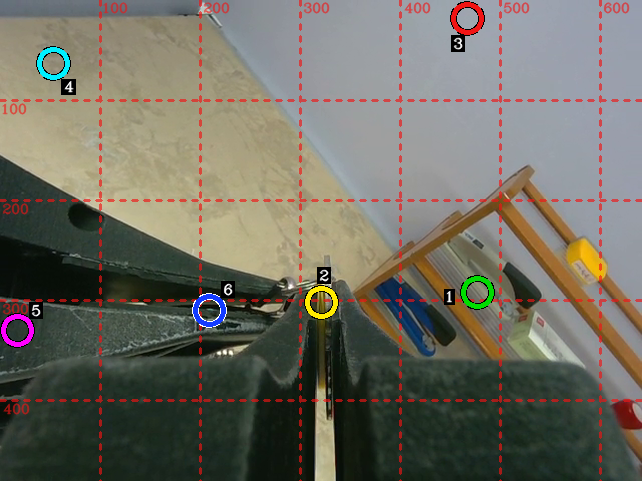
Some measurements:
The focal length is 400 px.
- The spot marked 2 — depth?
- about 4.7 in
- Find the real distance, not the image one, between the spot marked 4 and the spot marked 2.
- about 25.2 in
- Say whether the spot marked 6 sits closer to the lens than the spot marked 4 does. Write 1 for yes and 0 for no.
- 1
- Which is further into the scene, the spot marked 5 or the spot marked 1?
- the spot marked 1
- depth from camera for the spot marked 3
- about 21.6 in
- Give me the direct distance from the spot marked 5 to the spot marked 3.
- about 24.9 in
